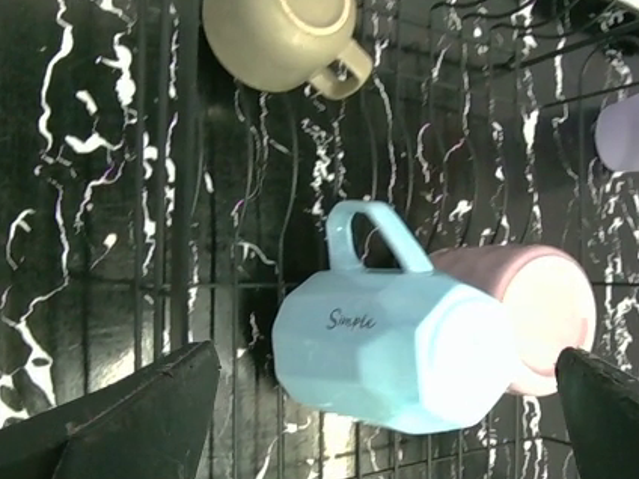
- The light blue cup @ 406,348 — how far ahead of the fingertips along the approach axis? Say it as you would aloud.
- two inches
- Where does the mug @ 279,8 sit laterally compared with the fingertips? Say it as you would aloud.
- left by two inches
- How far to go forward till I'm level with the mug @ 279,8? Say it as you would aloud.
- seven inches
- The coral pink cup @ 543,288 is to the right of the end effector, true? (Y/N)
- Y
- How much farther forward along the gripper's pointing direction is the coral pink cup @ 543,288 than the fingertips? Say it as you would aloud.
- five inches
